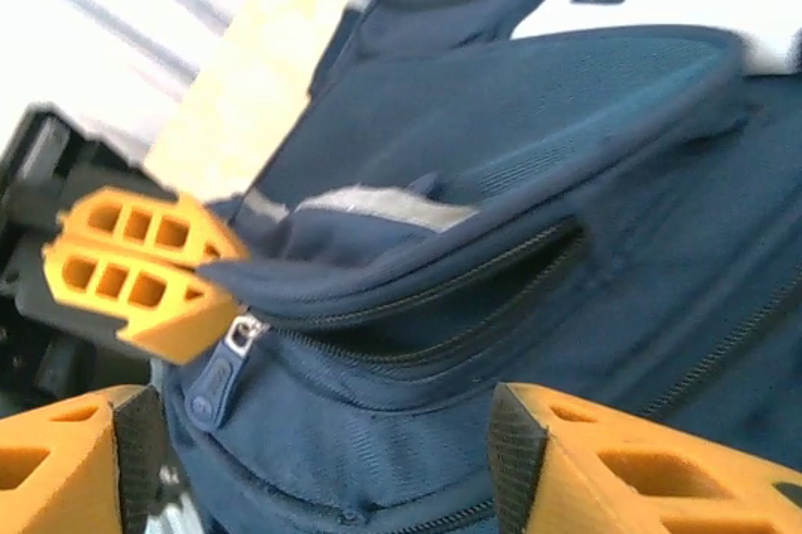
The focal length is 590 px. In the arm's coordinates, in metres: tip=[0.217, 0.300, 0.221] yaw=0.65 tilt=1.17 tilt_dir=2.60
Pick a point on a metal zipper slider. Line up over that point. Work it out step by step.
Metal zipper slider: at (208, 394)
Going straight down, the gripper lands at: (675, 509)
Offset right in the image ≈ -0.078 m
Offset up in the image ≈ 0.025 m
Image right, in the arm's axes = (cos(yaw), sin(yaw)) = (cos(0.65), sin(0.65)) = (0.796, 0.605)
Image up, in the arm's axes = (-sin(yaw), cos(yaw)) = (-0.605, 0.796)
Move = offset right * image right + offset up * image up = -0.078 * (0.796, 0.605) + 0.025 * (-0.605, 0.796) = (-0.077, -0.027) m
Goal = tip + move = (0.217, 0.300) + (-0.077, -0.027) = (0.140, 0.273) m
Distance to move = sqrt((-0.077)^2 + (-0.027)^2) = 0.082 m
Lined up already (within 0.02 m)? 0.082 >= 0.02, so no
